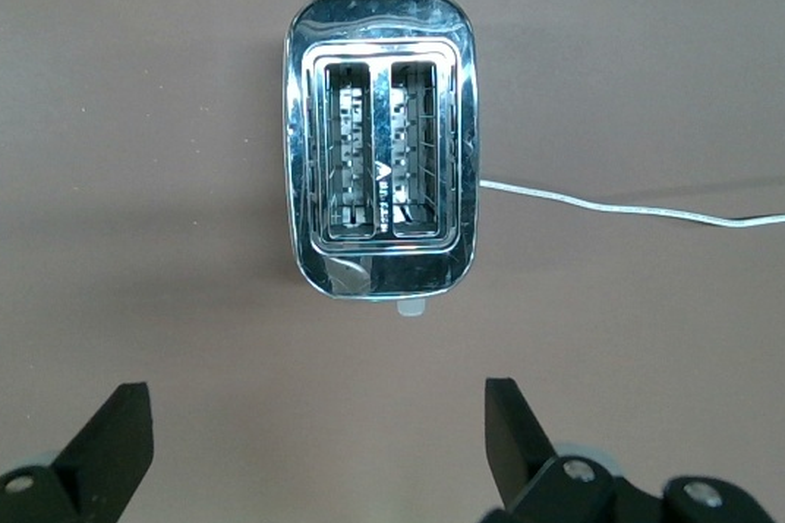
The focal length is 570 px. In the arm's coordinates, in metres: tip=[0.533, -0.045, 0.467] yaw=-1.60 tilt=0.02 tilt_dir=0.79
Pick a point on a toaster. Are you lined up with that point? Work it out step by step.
Toaster: pixel (384, 166)
Going straight down, the gripper lands at: (344, 218)
Offset right in the image ≈ 0.033 m
Offset up in the image ≈ 0.042 m
Image right, in the arm's axes = (cos(yaw), sin(yaw)) = (cos(-1.60), sin(-1.60)) = (-0.029, -1.000)
Image up, in the arm's axes = (-sin(yaw), cos(yaw)) = (1.000, -0.029)
Move = offset right × image right + offset up × image up = 0.033 × (-0.029, -1.000) + 0.042 × (1.000, -0.029) = (0.041, -0.034) m
Target = tip + move = (0.533, -0.045) + (0.041, -0.034) = (0.574, -0.079) m
Distance to move = √(0.041² + (-0.034)²) = 0.053 m
Lined up (within 0.02 m)? 0.053 ≥ 0.02, so no
